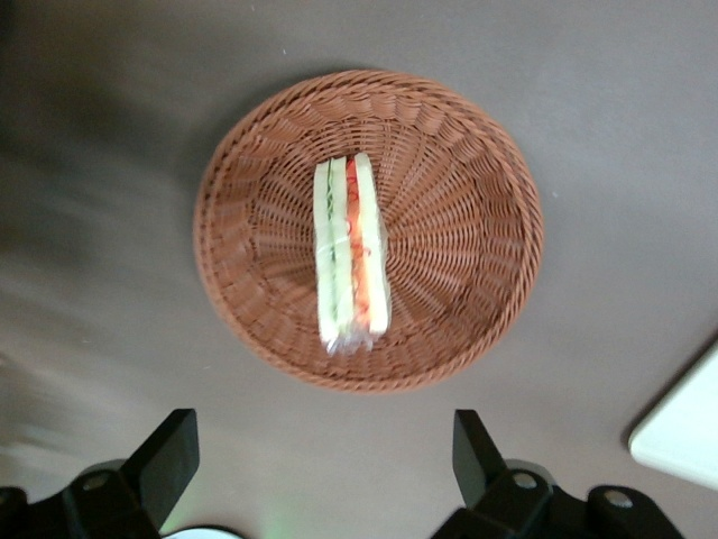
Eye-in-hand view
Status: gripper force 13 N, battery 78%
How far does the camera sit from the basket at pixel (470, 291) (mm)? Number only.
426
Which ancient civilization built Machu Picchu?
The Inca
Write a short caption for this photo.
Wrapped sandwich in a woven basket
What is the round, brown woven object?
A wicker basket
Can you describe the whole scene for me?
A round brown wicker basket sits on a grey surface with a wrapped sandwich inside it. Two black gripper fingers reach in from the bottom of the view. Parts of two pale objects show at the bottom and right edges.
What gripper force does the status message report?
The reported gripper force is 13 N.
